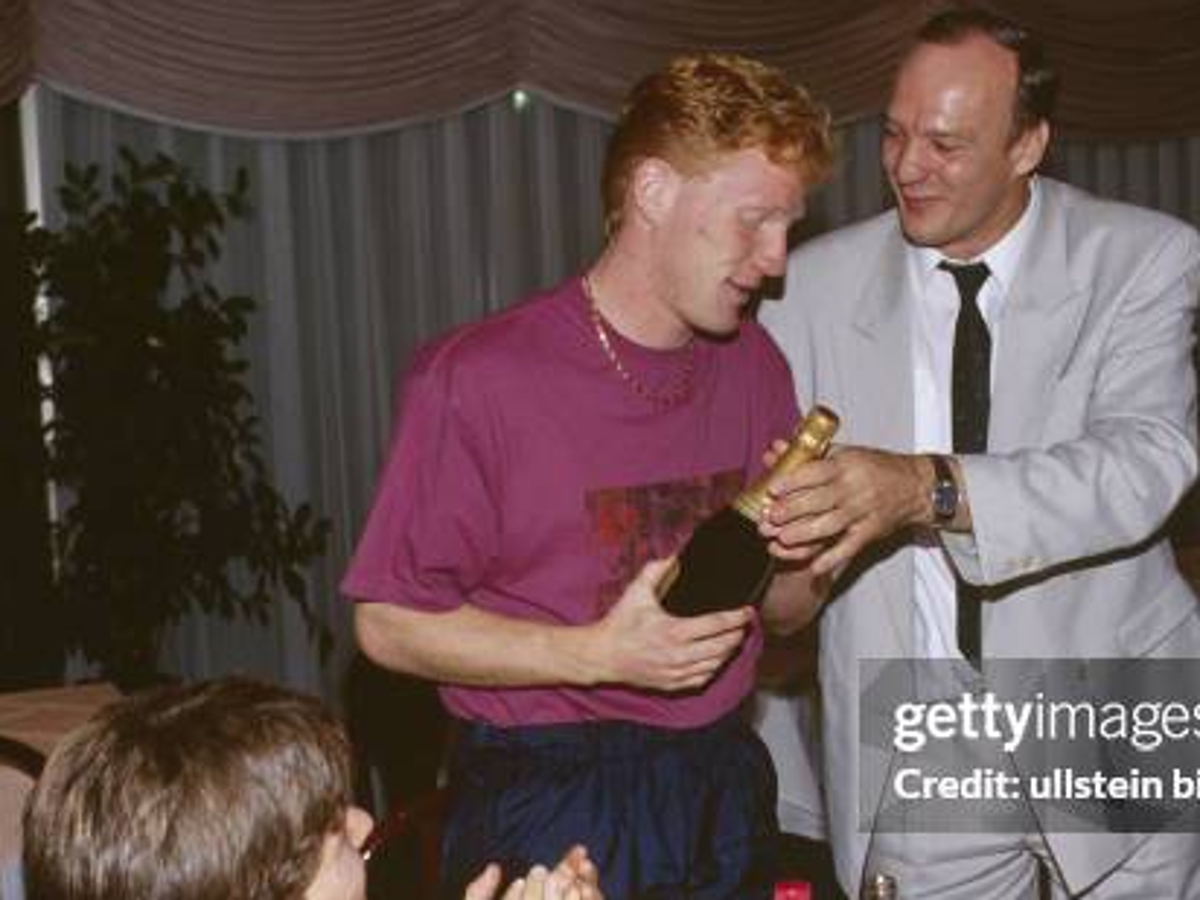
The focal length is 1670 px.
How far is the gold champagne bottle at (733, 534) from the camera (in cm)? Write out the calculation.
Edges: (814, 406), (722, 611)
Physical size: about 28.0 cm
Apparent size = sqrt((814 - 722)^2 + (611 - 406)^2) = 225 px
Distance = focal length * physical size / apparent size = 1670 * 28.0 / 225 = 207.8 cm
